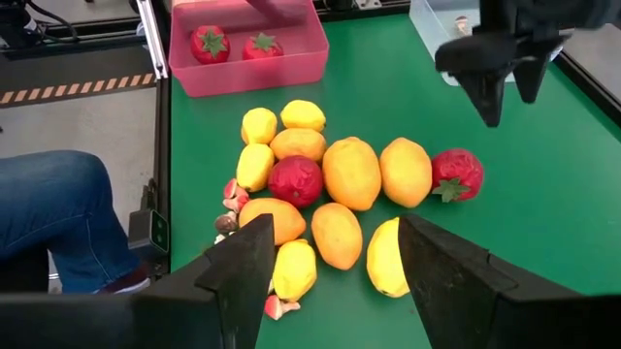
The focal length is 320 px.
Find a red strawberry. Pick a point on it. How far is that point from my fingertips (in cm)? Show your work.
Where the fingertips would meet: pixel (339, 228), depth: about 10.9 cm
Red strawberry: pixel (456, 164), depth: about 41.2 cm
Forward = object depth - fingertip depth = 41.2 - 10.9 = 30.3 cm
Right of the fingertips: about 18.1 cm
Down from the fingertips: about -3.1 cm
Straight-line distance = sqrt(forward^2 + right^2 + down^2) = sqrt(30.3^2 + 18.1^2 + (-3.1)^2) = 35.4 cm
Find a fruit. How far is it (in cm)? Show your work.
Location: (335, 226)
Opposite edges: (325, 205), (351, 266)
Span in pixels = sqrt((351 - 325)^2 + (266 - 205)^2) = 66 px
Physical span: about 7.6 cm
Distance = focal length * physical span / span in pixels = 320 * 7.6 / 66 = 36.8 cm
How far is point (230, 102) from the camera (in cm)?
54.4
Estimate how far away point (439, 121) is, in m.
0.529
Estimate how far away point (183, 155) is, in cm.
48.2
